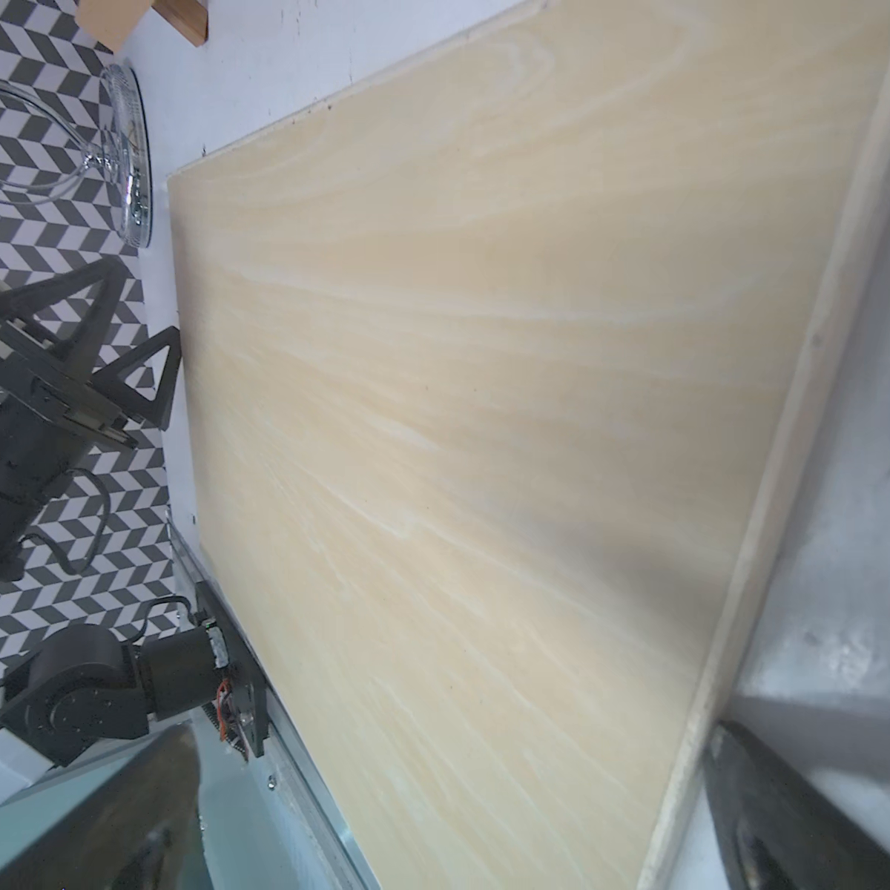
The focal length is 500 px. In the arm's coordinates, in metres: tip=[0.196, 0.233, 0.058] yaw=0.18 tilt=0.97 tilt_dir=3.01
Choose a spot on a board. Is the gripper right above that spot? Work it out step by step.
Board: pixel (520, 273)
Spot straight below the gripper: (567, 660)
Gap right in the picture ≈ -0.017 m
Gap up in the picture ≈ 0.084 m
Picture right, in the arm's axes = (cos(yaw), sin(yaw)) = (cos(0.18), sin(0.18)) = (0.984, 0.179)
Picture up, in the arm's axes = (-sin(yaw), cos(yaw)) = (-0.179, 0.984)
Move = gap right × picture right + gap up × picture up = -0.017 × (0.984, 0.179) + 0.084 × (-0.179, 0.984) = (-0.032, 0.080) m
Target = tip + move = (0.196, 0.233) + (-0.032, 0.080) = (0.164, 0.313) m
Distance to move = √((-0.032)² + 0.080²) = 0.086 m
Lined up (within 0.02 m)? 0.086 ≥ 0.02, so no
